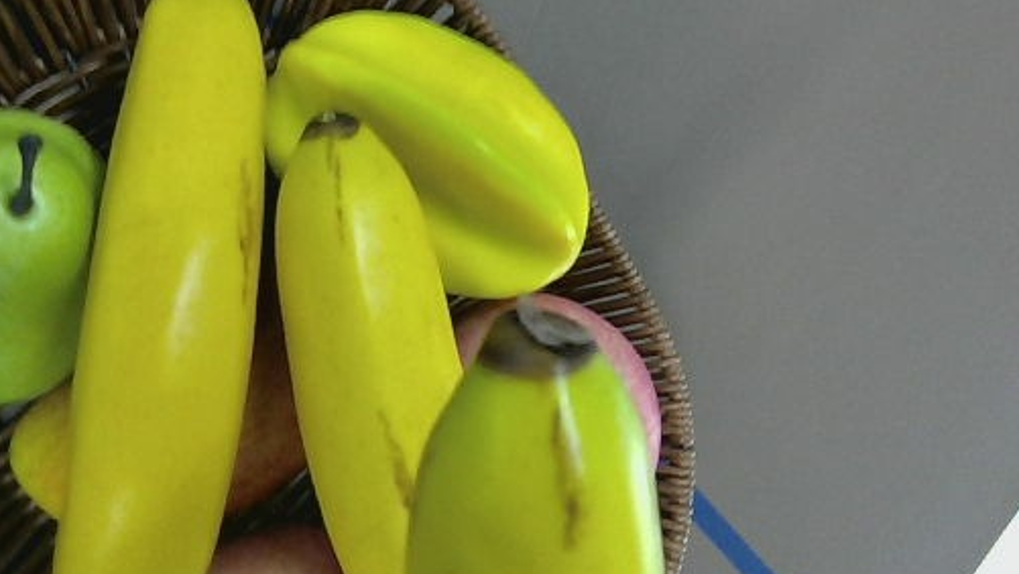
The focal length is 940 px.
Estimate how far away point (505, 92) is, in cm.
25.7
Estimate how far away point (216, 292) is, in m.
0.218
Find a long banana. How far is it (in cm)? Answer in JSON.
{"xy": [535, 558], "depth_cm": 14.2}
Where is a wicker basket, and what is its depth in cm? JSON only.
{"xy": [11, 3], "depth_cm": 26.7}
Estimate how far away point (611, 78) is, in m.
0.369
